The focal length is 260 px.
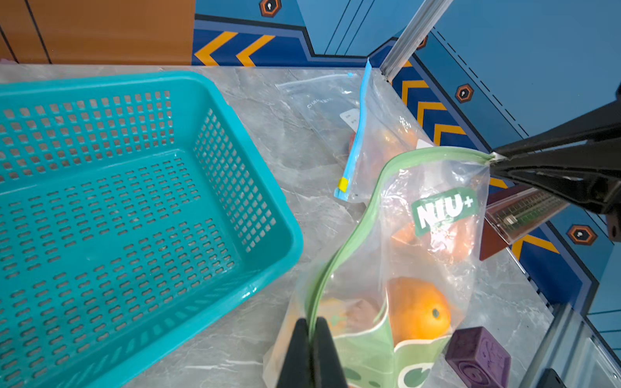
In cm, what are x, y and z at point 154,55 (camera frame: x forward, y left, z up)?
(45.7, 27.5, 22.9)

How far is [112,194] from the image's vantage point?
32.3 centimetres

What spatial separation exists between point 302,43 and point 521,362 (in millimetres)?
734

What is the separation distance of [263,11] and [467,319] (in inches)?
25.34

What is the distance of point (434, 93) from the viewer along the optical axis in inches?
29.37

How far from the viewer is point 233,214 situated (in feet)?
1.140

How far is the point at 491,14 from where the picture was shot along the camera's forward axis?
1.950 ft

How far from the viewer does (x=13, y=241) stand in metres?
0.268

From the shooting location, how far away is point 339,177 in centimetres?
49.9

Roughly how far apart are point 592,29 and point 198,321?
78.1 centimetres

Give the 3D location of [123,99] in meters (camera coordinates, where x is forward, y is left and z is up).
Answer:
(0.294, 0.211, 0.101)

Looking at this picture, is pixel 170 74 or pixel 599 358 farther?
pixel 599 358

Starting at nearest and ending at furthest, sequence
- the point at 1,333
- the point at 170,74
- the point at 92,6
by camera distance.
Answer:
the point at 1,333
the point at 170,74
the point at 92,6

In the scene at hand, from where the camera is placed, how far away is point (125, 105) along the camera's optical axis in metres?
0.299

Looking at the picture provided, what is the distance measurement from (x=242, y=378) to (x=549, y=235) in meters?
0.718

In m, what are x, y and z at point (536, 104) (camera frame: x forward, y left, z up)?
(0.573, -0.504, 0.188)

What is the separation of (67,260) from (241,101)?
0.330m

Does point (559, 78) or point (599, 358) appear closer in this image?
point (559, 78)

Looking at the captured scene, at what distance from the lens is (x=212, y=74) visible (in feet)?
1.603

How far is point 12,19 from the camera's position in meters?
0.331

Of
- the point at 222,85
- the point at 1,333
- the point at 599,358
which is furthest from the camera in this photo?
the point at 599,358

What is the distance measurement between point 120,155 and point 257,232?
20.1cm
